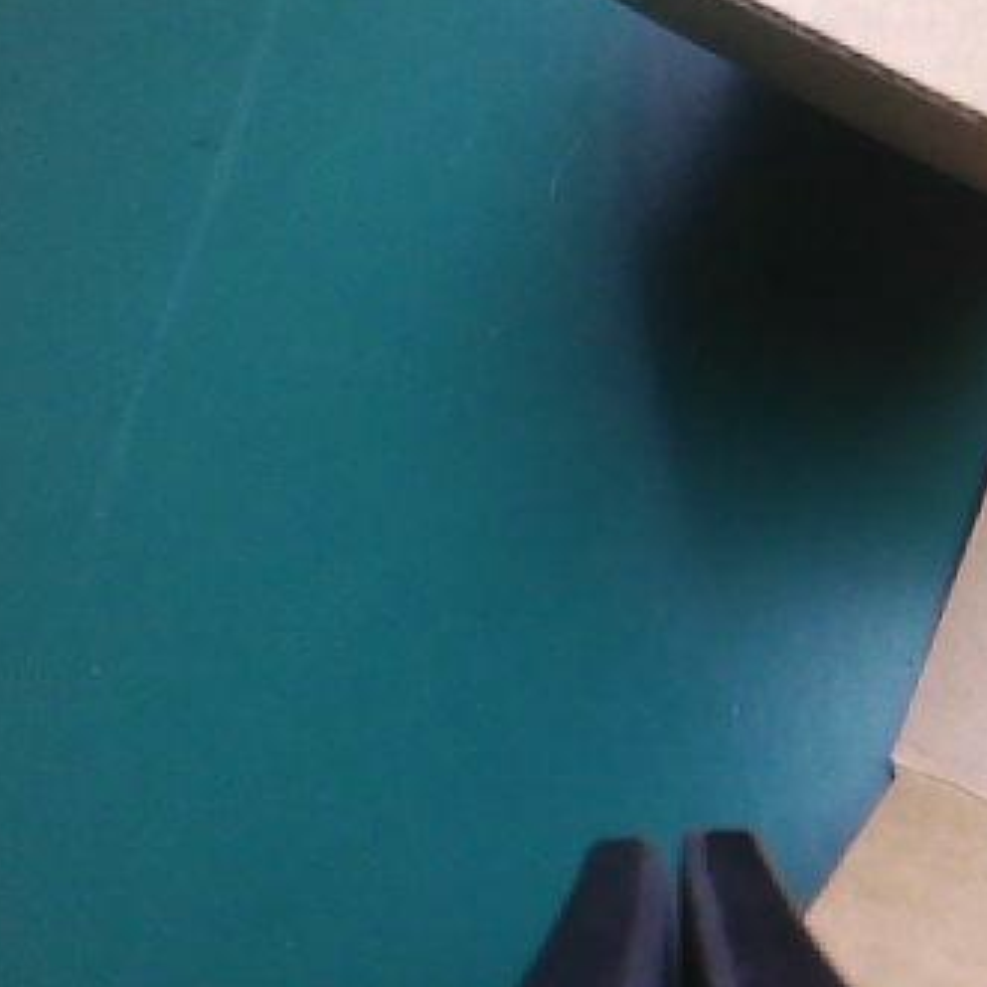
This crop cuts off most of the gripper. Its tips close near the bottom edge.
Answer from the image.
Along the tool axis, the teal-green cover seen at <165, 514> sits beyond the tool tip by 14.4 centimetres.
With respect to the gripper tips, the lateral displacement of the teal-green cover seen at <165, 514> is 8.6 centimetres to the left.
